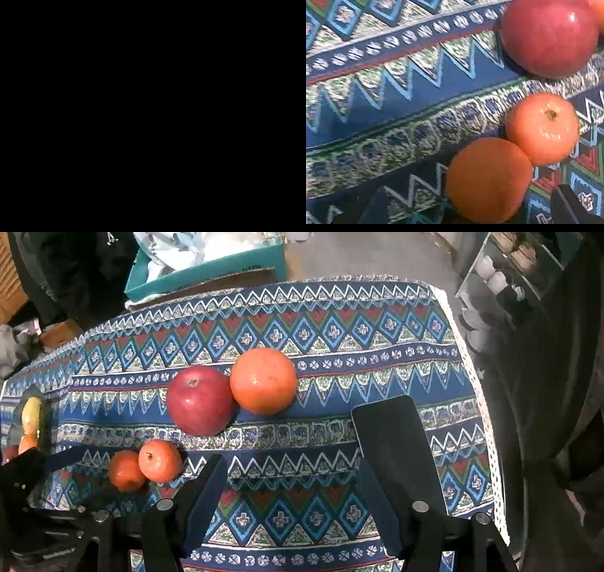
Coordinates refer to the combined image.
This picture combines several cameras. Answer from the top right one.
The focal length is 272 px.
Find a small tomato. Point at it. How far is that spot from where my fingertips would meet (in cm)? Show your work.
Where the fingertips would meet: at (466, 186), depth: about 13.1 cm
Small tomato: at (543, 128), depth: about 14.5 cm
Forward = object depth - fingertip depth = 14.5 - 13.1 = 1.4 cm
Right of the fingertips: about 4.2 cm
Down from the fingertips: about -2.8 cm
Straight-line distance = sqrt(forward^2 + right^2 + down^2) = sqrt(1.4^2 + 4.2^2 + (-2.8)^2) = 5.2 cm
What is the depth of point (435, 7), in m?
0.21
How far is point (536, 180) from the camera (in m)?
0.17
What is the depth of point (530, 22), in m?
0.16
